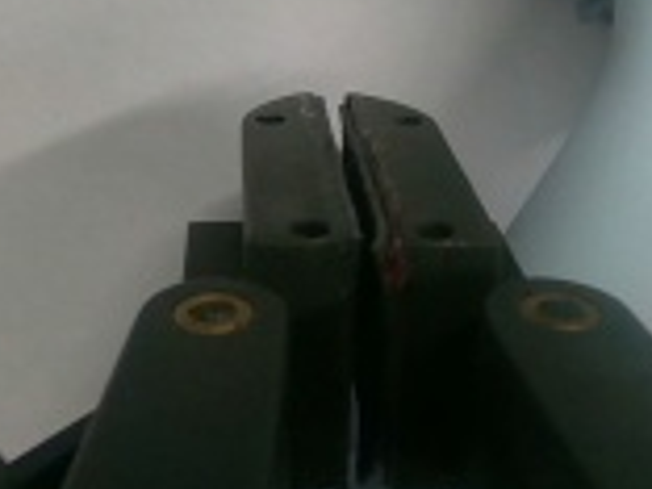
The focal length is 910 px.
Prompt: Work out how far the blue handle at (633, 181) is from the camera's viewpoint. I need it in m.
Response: 0.09 meters

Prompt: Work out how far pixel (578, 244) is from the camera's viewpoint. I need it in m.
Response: 0.10 meters

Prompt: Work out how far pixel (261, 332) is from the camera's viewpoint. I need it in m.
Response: 0.07 meters

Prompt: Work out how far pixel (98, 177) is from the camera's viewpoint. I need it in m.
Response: 0.11 meters

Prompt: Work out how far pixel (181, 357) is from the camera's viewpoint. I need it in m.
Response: 0.07 meters

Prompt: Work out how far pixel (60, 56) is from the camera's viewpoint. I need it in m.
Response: 0.11 meters

